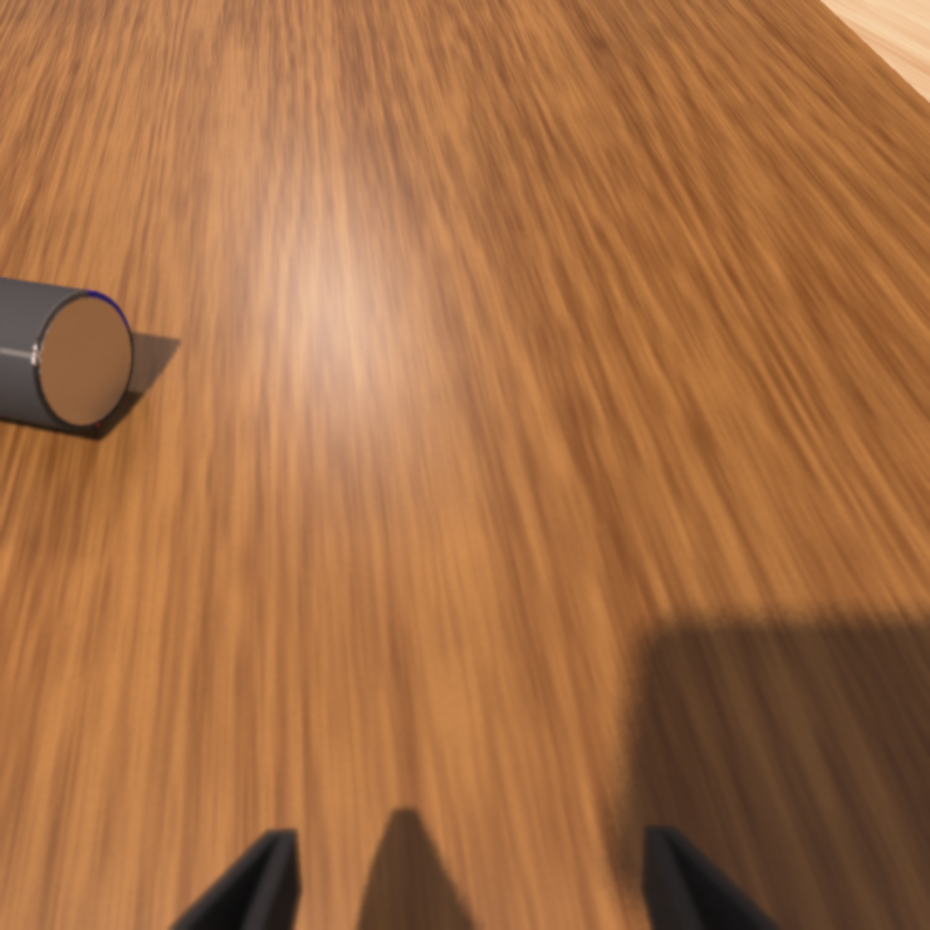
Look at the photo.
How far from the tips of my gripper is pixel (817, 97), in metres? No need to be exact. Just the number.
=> 0.21
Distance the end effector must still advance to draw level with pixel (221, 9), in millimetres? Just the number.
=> 238
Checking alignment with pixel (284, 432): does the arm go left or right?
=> left
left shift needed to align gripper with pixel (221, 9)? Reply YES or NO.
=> YES
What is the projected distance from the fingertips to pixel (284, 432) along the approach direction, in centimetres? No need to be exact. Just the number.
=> 8
